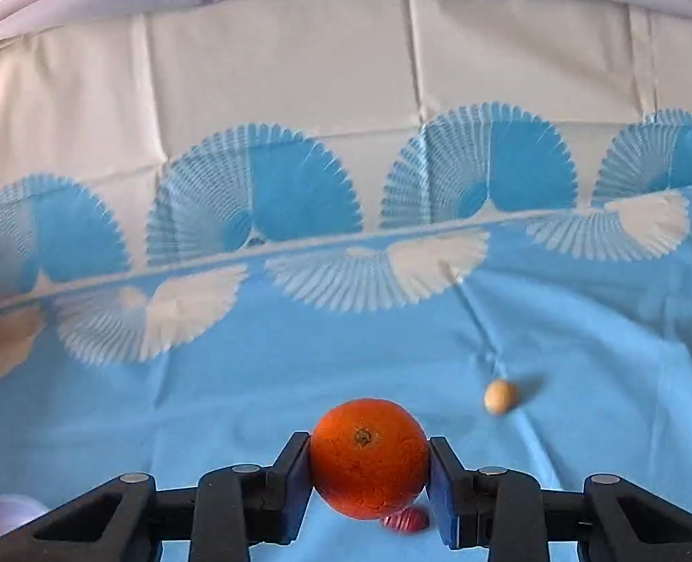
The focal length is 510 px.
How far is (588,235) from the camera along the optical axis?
1.889 feet

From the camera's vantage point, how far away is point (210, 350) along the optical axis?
1.690ft

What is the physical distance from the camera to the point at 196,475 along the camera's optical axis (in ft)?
1.235

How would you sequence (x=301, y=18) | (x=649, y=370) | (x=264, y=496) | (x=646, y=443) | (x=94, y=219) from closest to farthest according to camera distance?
(x=264, y=496) < (x=646, y=443) < (x=649, y=370) < (x=301, y=18) < (x=94, y=219)

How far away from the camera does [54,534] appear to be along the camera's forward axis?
0.225 ft

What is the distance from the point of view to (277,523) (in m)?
0.091

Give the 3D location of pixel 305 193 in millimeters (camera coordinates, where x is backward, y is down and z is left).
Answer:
(-623, -108, 50)

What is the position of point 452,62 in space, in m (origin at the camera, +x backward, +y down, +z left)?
(-0.582, -0.272, -0.128)

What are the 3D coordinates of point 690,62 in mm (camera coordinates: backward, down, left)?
(-582, -343, -505)

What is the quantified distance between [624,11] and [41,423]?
891 millimetres

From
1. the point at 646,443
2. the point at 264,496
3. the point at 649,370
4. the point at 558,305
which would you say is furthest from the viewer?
the point at 558,305

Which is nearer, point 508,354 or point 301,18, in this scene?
point 508,354

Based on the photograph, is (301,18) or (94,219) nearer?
(301,18)

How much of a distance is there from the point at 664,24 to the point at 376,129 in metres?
0.464

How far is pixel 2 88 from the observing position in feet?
1.750

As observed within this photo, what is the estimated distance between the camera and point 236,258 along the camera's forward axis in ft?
2.090

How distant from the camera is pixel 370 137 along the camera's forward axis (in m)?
0.607

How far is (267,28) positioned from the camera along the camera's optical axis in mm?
555

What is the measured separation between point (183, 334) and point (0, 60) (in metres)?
0.462

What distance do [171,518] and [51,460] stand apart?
42.6cm

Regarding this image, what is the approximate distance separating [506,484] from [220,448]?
0.351 m

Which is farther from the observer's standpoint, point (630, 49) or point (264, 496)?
point (630, 49)

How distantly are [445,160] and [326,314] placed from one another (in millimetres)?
252
